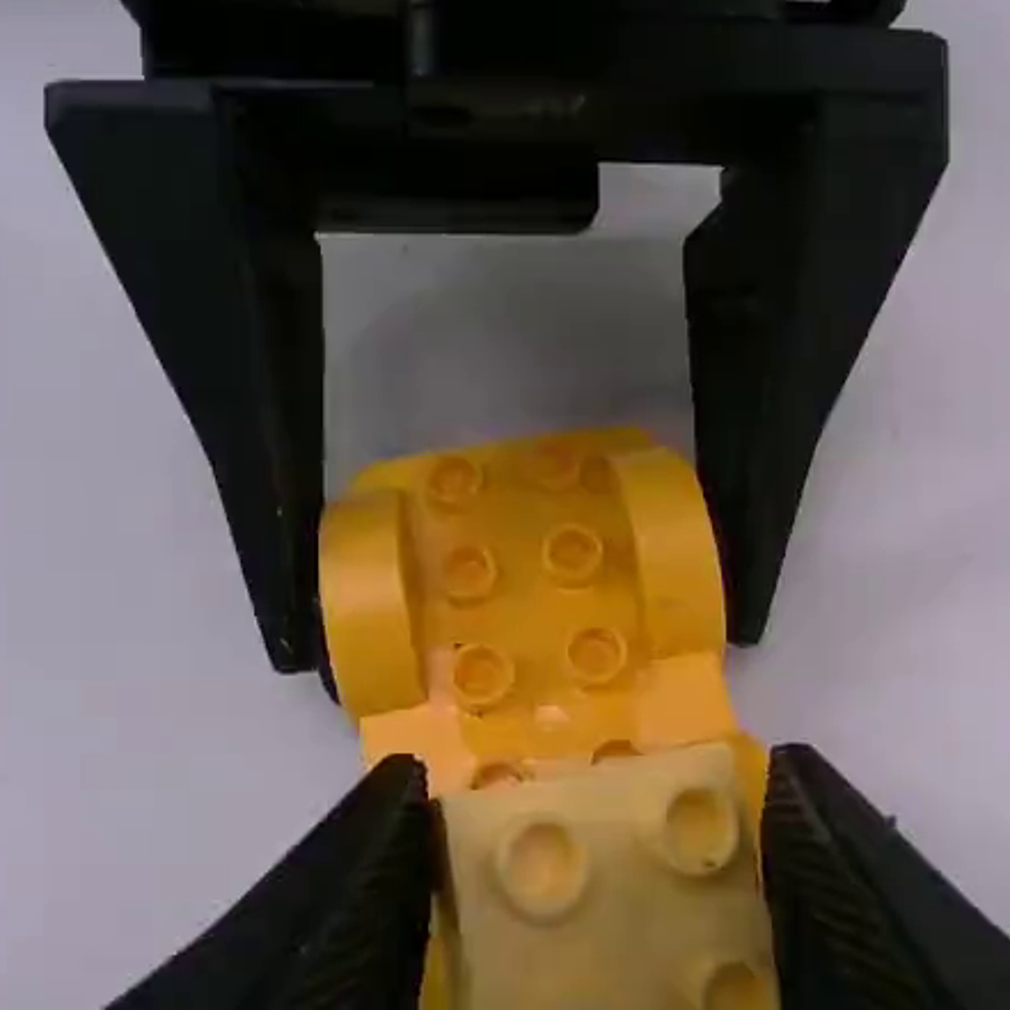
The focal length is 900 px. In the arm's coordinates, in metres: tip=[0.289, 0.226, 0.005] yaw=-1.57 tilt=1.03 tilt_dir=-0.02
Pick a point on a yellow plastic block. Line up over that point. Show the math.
Yellow plastic block: at (601, 885)
Going straight down, the gripper lands at: (601, 809)
Gap right in the image: about 0.000 m
Gap up in the image: about -0.008 m
Image right, in the arm's axes = (cos(yaw), sin(yaw)) = (cos(-1.57), sin(-1.57)) = (0.001, -1.000)
Image up, in the arm's axes = (-sin(yaw), cos(yaw)) = (1.000, 0.001)
Move = gap right * image right + gap up * image up = 0.000 * (0.001, -1.000) + (-0.008) * (1.000, 0.001) = (-0.008, 0.000) m
Goal = tip + move = (0.289, 0.226) + (-0.008, 0.000) = (0.281, 0.226) m
Length of the move = sqrt((-0.008)^2 + 0.000^2) = 0.008 m
Lined up to begin with (within 0.02 m)? 0.008 < 0.02, so yes
